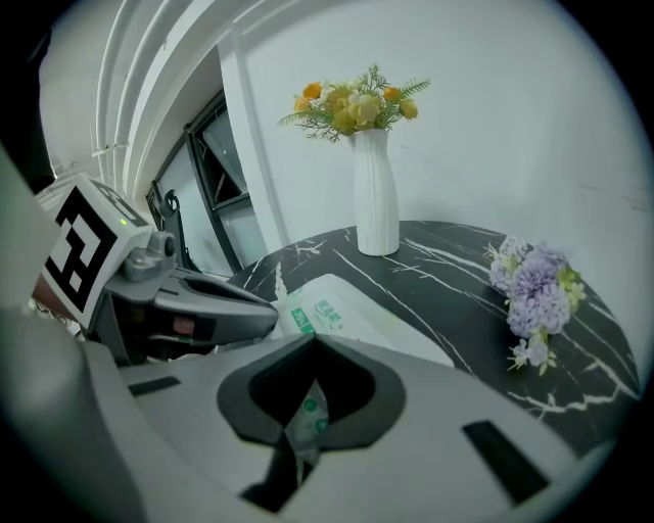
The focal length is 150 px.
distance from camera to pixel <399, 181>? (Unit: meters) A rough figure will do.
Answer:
0.44 m
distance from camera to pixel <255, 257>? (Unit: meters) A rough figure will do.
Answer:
1.45 m
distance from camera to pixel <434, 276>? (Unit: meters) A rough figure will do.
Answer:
0.22 m
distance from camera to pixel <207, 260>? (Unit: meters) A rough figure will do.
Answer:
1.93 m
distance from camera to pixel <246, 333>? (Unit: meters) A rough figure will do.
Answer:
0.11 m
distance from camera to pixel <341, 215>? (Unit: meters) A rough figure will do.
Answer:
0.58 m
